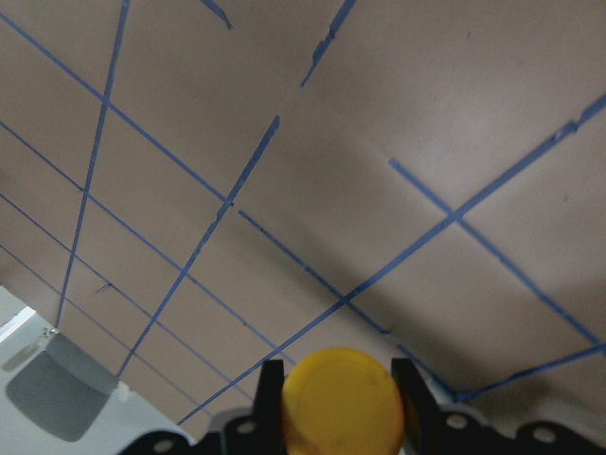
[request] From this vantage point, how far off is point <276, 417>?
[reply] 12.3 cm
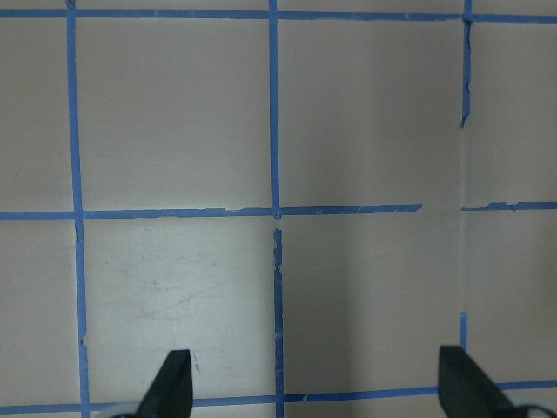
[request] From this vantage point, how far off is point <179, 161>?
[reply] 49.1 cm
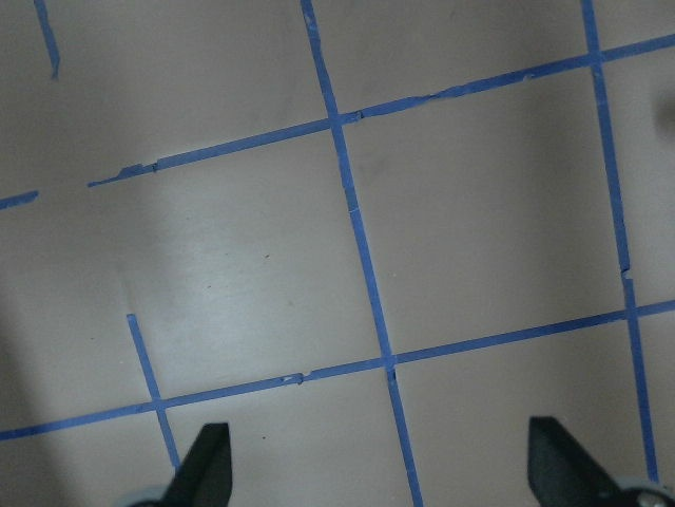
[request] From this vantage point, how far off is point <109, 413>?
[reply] 52.0 cm
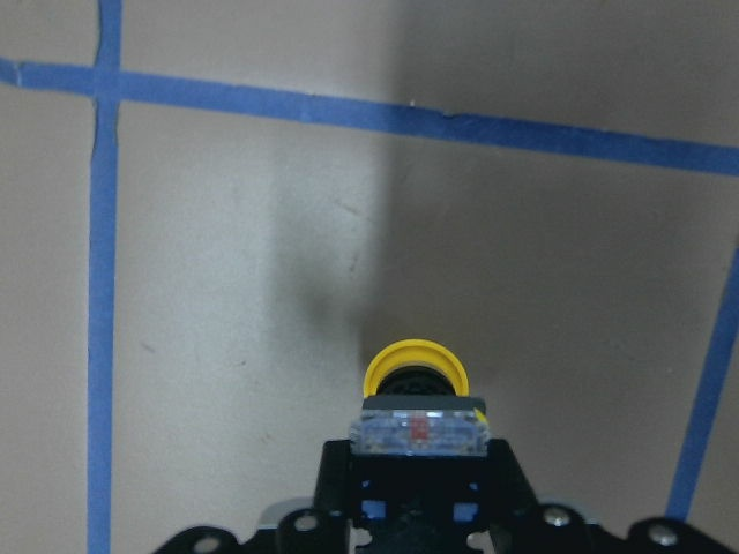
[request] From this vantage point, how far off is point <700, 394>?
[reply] 21.3 cm
